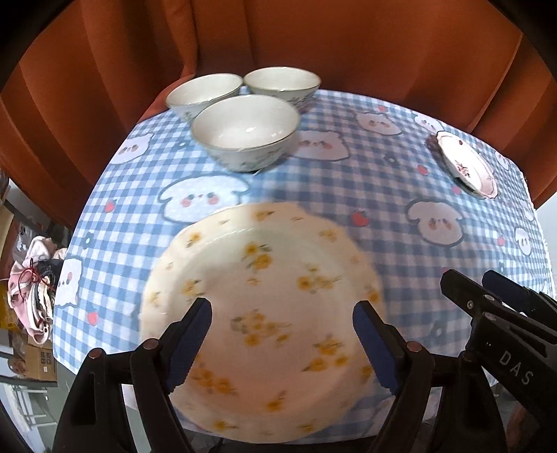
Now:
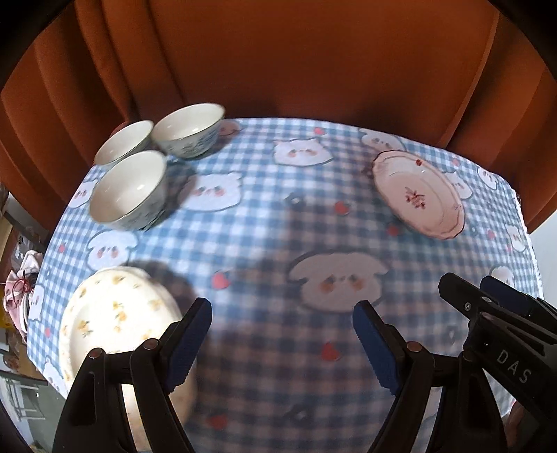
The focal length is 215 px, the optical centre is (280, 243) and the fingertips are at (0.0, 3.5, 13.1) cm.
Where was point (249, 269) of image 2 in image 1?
[379, 210]
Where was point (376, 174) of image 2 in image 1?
[441, 146]
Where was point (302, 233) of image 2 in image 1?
[405, 186]
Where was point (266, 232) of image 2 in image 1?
[380, 181]
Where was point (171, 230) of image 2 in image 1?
[289, 175]
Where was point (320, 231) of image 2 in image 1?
[416, 185]
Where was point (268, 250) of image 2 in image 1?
[387, 196]
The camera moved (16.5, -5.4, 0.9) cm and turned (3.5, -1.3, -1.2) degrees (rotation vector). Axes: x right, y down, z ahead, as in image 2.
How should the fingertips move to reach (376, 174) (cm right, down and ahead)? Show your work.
In image 1: (441, 146)
Lens distortion: too large to triangulate
Depth ≈ 27.0 cm
Right of the camera ≈ 13.4 cm
Down from the camera ≈ -9.8 cm
From the fingertips = (right, down, depth) − fingertips = (13.4, -9.8, 27.0) − (0.0, 3.5, 13.1) = (13.4, -13.3, 13.9) cm
Between the fingers? no
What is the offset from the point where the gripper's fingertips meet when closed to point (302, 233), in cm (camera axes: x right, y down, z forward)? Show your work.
In image 1: (405, 186)
Lens distortion: too large to triangulate
Depth ≈ 26.1 cm
Right of the camera = (x − centre x) × depth ÷ focal length = (302 − 280) × 26.1 ÷ 215 = 2.7 cm
Down from the camera = (y − centre y) × depth ÷ focal length = (233 − 243) × 26.1 ÷ 215 = -1.2 cm
From the fingertips = (right, down, depth) − fingertips = (2.7, -1.2, 26.1) − (0.0, 3.5, 13.1) = (2.7, -4.7, 13.0) cm
Between the fingers? no
